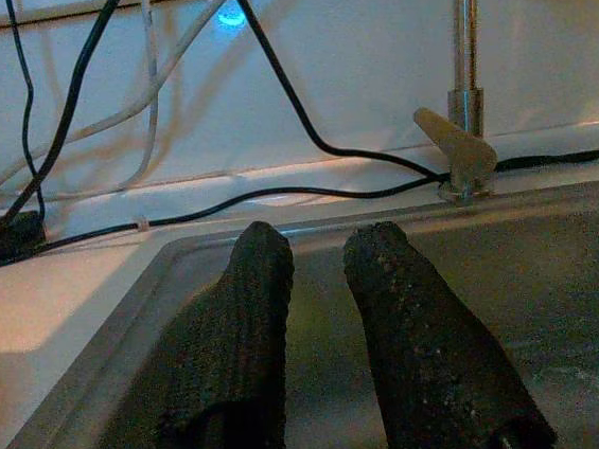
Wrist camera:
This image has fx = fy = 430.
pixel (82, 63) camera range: 29.9 cm
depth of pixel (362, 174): 39.4 cm
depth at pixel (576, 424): 33.8 cm
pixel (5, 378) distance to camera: 21.9 cm
